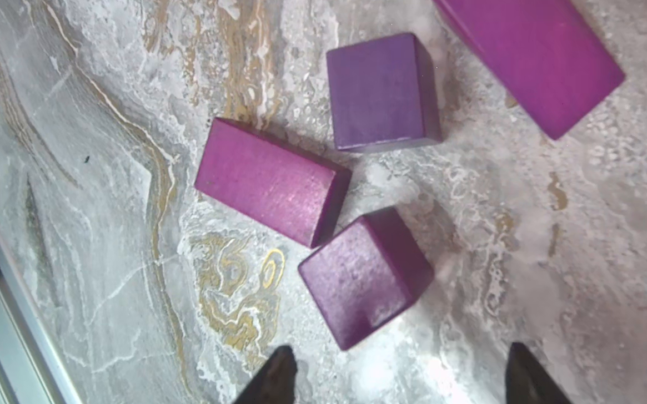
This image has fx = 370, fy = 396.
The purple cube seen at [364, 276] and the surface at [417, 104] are 5.1 centimeters apart.
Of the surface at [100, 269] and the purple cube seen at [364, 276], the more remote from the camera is the surface at [100, 269].
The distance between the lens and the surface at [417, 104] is 10.5 centimeters.
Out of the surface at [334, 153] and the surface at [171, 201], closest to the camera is the surface at [334, 153].
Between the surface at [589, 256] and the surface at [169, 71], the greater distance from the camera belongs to the surface at [169, 71].
